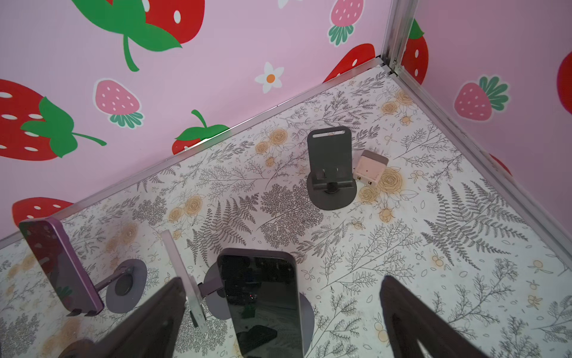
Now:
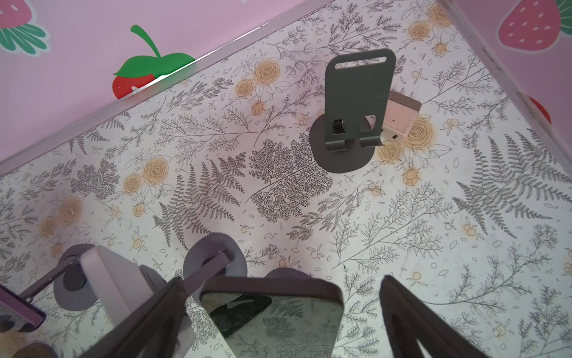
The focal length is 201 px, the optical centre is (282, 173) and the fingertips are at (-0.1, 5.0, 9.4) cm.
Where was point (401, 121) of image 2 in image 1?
[373, 171]
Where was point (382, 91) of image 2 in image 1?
[345, 151]
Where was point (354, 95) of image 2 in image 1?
[328, 153]
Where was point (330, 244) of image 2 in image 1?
[320, 267]
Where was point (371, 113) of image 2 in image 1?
[340, 166]
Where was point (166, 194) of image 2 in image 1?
[198, 223]
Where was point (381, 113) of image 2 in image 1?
[349, 165]
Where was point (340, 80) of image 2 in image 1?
[317, 144]
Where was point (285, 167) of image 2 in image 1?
[287, 204]
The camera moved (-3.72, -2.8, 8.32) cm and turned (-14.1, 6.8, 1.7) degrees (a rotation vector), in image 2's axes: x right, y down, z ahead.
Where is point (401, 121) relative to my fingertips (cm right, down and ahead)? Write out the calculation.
Same point in image 1: (373, 171)
Lens distortion: small
With the camera's turn undone = (373, 171) rotated by (14.1, -6.8, -1.7) degrees = (347, 119)
Parallax in x = 347 − 401 = -54 px
Pixels from centre = 347 − 282 = 65 px
Depth = (focal length × move right − pixels from centre × move ahead) / parallax = (201 × (-3.72) − 65 × 8.32) / (-54) = (-747.72 − 540.8) / (-54) = -1288.52 / (-54) = 23.9 cm
Right of the camera ≈ 14.2 cm
Down from the camera ≈ -5.9 cm
From the fingertips = (right, down, depth) − fingertips = (14.2, -5.9, 23.9) − (-0.1, 5.0, 9.4) = (14.3, -10.9, 14.5) cm
Would the fingertips close on that exact spot? no
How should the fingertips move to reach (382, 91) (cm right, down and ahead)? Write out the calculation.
Same point in image 1: (345, 151)
Lens distortion: small
With the camera's turn undone = (345, 151) rotated by (14.1, -6.8, -1.7) degrees = (321, 98)
Parallax in x = 321 − 382 = -61 px
Pixels from centre = 321 − 282 = 39 px
Depth = (focal length × move right − pixels from centre × move ahead) / parallax = (201 × (-3.72) − 39 × 8.32) / (-61) = (-747.72 − 324.48) / (-61) = -1072.2 / (-61) = 17.6 cm
Right of the camera ≈ 8.7 cm
Down from the camera ≈ -6.7 cm
From the fingertips = (right, down, depth) − fingertips = (8.7, -6.7, 17.6) − (-0.1, 5.0, 9.4) = (8.8, -11.7, 8.2) cm
Would the fingertips close on that exact spot? no
